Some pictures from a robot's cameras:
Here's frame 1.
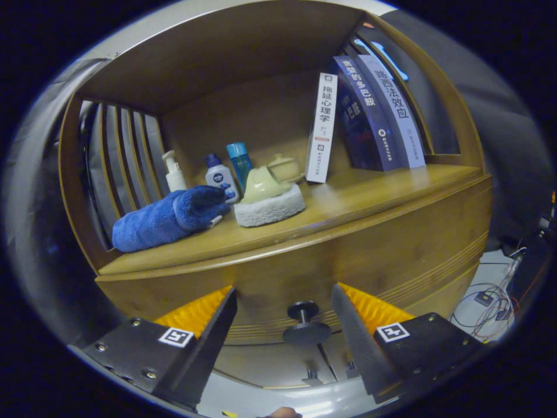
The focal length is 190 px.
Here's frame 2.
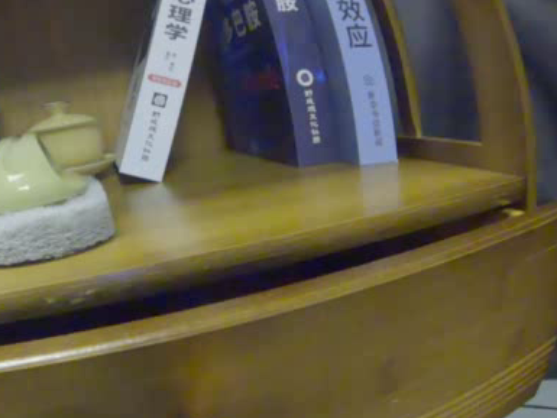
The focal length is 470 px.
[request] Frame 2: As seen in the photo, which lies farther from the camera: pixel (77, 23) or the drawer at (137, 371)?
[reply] pixel (77, 23)
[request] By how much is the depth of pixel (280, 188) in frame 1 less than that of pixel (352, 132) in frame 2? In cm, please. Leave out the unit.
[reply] 14.8
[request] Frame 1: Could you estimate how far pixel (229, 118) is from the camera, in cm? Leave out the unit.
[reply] 45.3
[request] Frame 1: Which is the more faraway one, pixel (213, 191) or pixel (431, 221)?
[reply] pixel (213, 191)
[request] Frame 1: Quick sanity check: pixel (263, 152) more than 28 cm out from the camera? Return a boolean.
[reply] True
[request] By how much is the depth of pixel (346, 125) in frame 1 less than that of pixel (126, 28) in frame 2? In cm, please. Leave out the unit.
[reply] 11.2
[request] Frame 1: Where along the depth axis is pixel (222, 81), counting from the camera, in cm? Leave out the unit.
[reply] 38.6
